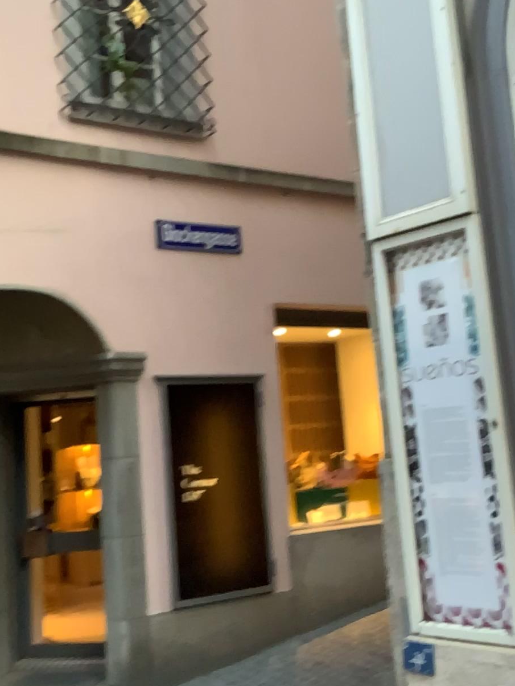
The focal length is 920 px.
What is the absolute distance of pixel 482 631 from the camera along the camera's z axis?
3.48 m

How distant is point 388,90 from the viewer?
3.84m

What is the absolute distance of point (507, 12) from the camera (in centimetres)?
352

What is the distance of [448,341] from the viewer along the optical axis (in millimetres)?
3647

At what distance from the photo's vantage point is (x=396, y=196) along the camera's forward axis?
3.82 m

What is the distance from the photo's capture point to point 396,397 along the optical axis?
12.5 ft

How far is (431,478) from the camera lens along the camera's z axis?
369 cm

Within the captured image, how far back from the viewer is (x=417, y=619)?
370 cm

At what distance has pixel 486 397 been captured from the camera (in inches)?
137
